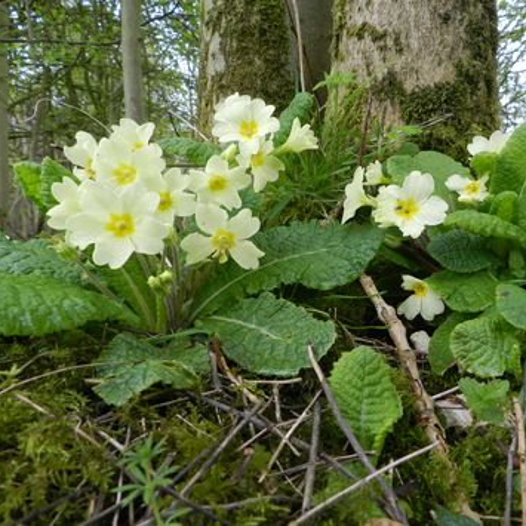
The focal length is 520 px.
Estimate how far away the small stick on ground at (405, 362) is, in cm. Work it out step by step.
Endpoints: (365, 273), (444, 452)
Real span ~ 7.6 cm
Apparent span = sqrt((444 - 365)**2 + (452 - 273)**2) = 196 px
Distance = focal length * real span / apparent span = 520 * 7.6 / 196 = 20.2 cm
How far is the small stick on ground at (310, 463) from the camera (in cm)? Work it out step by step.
Endpoints: (319, 400), (305, 511)
Real span ~ 3.2 cm
Apparent span = sqrt((319 - 305)**2 + (511 - 400)**2) = 112 px
Distance = focal length * real span / apparent span = 520 * 3.2 / 112 = 14.9 cm
